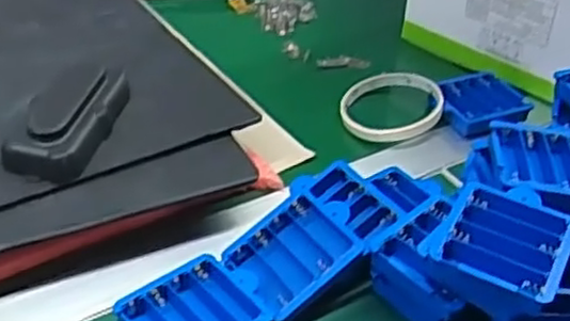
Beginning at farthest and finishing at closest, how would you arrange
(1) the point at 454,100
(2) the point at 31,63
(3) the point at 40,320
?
1. (1) the point at 454,100
2. (2) the point at 31,63
3. (3) the point at 40,320

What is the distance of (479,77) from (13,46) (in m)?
0.381

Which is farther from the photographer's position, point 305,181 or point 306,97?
point 306,97

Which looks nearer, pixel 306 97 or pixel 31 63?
pixel 31 63

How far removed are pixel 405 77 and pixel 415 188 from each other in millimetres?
138

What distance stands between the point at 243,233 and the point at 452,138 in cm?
22.1

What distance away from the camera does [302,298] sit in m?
0.453

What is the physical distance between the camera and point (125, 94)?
0.532 m

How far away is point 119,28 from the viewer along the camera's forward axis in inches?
24.37

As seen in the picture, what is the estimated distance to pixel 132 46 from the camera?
601 millimetres

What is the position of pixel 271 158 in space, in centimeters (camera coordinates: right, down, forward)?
(-1.0, -0.2, 57.1)

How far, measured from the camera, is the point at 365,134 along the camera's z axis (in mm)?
607

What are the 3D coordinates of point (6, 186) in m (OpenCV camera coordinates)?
(-0.167, 0.015, 0.468)

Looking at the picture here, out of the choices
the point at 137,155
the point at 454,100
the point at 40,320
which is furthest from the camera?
the point at 454,100

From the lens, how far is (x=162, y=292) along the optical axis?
1.497 ft

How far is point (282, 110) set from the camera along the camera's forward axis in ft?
2.098

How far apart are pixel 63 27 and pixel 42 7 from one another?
34mm

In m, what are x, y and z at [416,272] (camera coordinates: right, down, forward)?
(0.075, 0.063, 0.438)

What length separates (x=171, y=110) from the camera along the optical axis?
0.540m

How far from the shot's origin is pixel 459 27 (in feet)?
2.245

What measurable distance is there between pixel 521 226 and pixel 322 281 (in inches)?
4.61

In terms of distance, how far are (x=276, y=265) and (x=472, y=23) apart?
32.1 centimetres

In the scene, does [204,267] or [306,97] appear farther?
[306,97]
